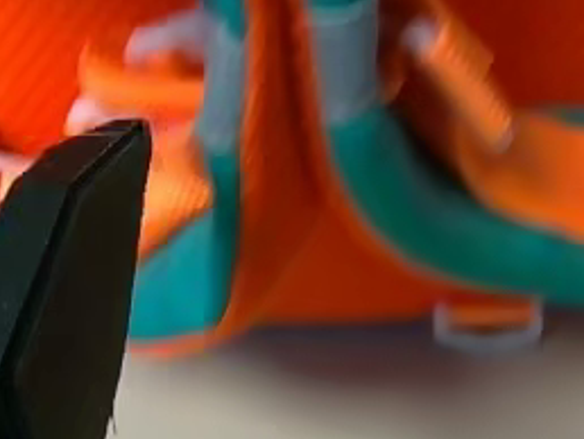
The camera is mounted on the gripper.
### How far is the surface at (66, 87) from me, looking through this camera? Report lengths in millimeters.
I'd say 197 mm.

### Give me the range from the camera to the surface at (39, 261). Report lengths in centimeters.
It's about 8.9 cm away.

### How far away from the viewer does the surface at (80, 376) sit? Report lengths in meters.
0.096 m, roughly.

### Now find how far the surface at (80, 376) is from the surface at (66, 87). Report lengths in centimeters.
~11.4 cm

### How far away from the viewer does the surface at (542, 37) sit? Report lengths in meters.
I'd estimate 0.180 m.

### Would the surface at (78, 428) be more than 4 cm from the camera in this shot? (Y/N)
Y

